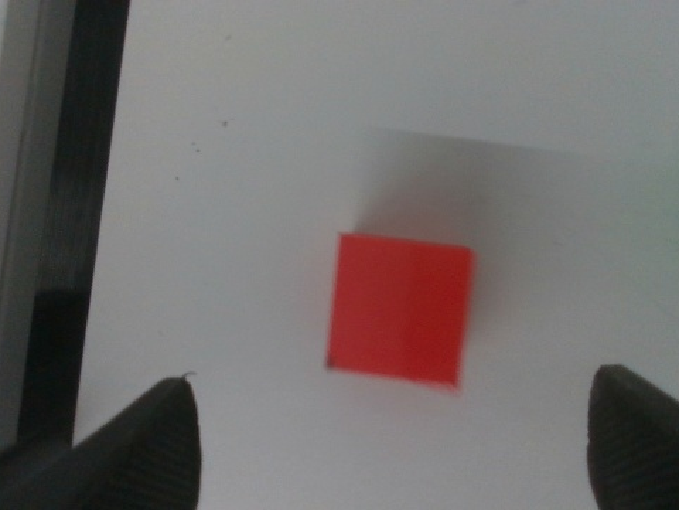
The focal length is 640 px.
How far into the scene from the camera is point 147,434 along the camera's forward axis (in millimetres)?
97

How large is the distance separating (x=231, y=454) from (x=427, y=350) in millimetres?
117

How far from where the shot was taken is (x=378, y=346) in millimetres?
237

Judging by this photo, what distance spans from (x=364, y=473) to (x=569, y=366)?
0.341 feet

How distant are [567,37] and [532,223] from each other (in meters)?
0.082

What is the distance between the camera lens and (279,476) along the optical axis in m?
0.295

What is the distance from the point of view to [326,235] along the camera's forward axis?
0.289 meters

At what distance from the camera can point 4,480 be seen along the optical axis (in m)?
0.299

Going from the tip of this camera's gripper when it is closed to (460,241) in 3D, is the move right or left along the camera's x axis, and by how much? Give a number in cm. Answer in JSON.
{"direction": "right", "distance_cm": 4.4}

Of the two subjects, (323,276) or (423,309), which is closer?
(423,309)

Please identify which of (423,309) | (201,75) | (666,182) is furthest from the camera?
(201,75)

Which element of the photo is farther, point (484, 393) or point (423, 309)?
point (484, 393)

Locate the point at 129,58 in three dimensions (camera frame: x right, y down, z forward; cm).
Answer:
(-9.5, -8.9, 29.7)

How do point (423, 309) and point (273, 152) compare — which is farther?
point (273, 152)

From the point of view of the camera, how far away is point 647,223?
0.275m

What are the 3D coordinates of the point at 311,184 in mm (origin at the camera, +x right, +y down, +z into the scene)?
(-12, -32, 289)

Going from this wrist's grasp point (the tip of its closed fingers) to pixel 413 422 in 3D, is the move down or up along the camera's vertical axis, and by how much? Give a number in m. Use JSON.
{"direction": "down", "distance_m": 0.044}

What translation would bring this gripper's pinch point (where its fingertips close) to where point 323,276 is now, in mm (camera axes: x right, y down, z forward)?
(-17, -21, 171)

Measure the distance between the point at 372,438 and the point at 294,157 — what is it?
0.431ft

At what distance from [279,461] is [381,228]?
0.116 metres

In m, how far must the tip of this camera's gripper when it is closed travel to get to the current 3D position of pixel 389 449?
0.180

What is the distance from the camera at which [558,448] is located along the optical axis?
281 mm

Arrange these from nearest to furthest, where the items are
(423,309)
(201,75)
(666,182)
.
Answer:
1. (423,309)
2. (666,182)
3. (201,75)

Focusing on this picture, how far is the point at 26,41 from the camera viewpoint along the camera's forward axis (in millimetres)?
304

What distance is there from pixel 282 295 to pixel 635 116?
17.4 cm

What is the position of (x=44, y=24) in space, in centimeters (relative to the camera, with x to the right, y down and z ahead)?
(-13.8, -10.8, 31.0)

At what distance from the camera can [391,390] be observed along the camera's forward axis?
0.288 m
